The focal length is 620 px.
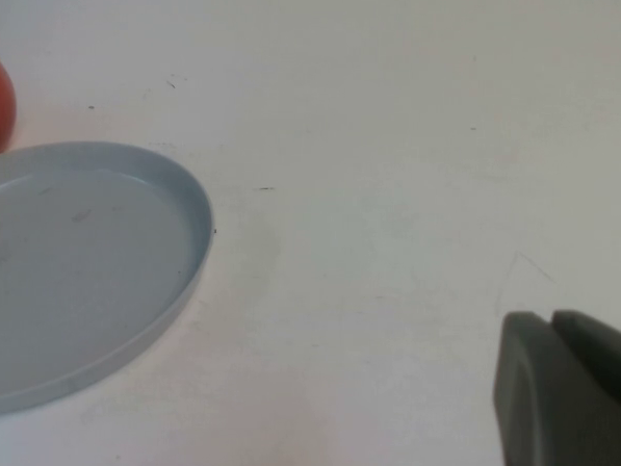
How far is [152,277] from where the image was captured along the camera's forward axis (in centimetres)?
30.9

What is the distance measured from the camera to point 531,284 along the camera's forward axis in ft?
1.009

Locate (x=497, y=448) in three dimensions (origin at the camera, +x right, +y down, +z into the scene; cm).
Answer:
(7.2, 8.3, 24.3)

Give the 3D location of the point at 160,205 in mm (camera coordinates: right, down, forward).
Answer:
(-84, -15, 349)

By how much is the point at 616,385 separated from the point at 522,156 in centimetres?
31.9

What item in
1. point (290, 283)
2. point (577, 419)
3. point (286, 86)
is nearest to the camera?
point (577, 419)

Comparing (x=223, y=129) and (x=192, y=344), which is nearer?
(x=192, y=344)

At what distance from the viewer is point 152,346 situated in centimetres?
27.9

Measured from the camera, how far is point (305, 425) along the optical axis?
25.0 centimetres

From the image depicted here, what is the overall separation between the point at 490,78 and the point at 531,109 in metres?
0.047

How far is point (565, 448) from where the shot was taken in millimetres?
72

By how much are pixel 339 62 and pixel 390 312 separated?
0.820ft

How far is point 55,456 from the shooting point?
0.240 meters

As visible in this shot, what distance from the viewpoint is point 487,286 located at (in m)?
0.306

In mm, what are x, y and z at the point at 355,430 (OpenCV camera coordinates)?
(18, 78, 249)

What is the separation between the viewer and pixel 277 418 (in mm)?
252

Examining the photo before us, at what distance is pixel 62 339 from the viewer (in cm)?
28.1

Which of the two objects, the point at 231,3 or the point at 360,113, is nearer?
the point at 360,113

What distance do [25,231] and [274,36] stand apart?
0.269 m

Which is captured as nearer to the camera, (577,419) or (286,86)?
(577,419)

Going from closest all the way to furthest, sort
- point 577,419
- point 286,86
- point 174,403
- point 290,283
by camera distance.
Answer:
point 577,419 → point 174,403 → point 290,283 → point 286,86

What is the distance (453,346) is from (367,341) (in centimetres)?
3.8

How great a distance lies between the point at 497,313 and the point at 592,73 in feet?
0.854
